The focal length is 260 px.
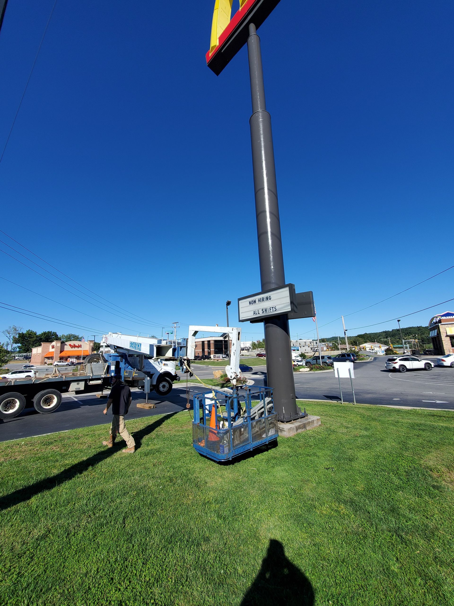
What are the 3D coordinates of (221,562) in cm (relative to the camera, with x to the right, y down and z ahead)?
(-6, 287, 288)

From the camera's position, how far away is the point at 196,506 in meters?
3.99

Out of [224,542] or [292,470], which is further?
[292,470]

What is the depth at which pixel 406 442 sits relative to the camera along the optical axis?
627 cm

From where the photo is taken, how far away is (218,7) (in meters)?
11.9

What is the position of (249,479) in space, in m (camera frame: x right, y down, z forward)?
(0.41, 3.24, 4.79)

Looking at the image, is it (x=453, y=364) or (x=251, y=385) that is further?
(x=453, y=364)

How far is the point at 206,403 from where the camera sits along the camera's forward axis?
6.73 meters

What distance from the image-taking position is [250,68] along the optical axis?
32.0 feet

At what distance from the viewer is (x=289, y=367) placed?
26.2ft

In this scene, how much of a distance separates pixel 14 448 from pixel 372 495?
8.47 meters

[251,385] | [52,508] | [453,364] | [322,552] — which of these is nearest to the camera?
[322,552]

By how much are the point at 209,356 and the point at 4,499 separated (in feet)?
43.7

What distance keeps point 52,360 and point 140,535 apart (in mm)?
74245

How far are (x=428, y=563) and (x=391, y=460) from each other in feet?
9.25

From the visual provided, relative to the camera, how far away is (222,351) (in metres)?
17.4

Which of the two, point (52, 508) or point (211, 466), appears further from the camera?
point (211, 466)

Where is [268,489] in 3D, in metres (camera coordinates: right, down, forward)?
(0.71, 3.14, 4.39)

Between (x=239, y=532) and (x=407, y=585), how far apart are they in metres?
1.81

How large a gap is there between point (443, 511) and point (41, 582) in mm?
5043

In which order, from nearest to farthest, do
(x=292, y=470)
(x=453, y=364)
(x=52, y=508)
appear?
(x=52, y=508) → (x=292, y=470) → (x=453, y=364)

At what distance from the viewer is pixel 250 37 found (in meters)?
10.1

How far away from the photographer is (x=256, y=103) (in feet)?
31.1
